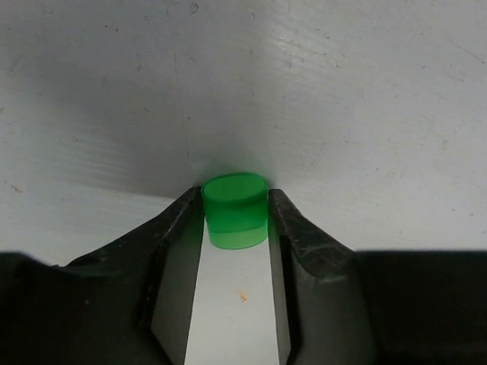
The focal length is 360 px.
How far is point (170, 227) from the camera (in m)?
0.100
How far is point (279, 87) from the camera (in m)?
0.121
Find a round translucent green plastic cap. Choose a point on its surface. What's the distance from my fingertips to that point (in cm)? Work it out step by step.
Where the fingertips would meet: pixel (234, 191), depth ≈ 14.9 cm
Round translucent green plastic cap: pixel (234, 197), depth ≈ 13.8 cm
Forward = object depth − fingertip depth = 13.8 − 14.9 = -1.1 cm
Right of the fingertips ≈ 0.0 cm
Down from the fingertips ≈ 0.1 cm
Distance = √(forward² + right² + down²) = √((-1.1)² + 0.0² + 0.1²) = 1.1 cm
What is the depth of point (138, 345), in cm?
7.6
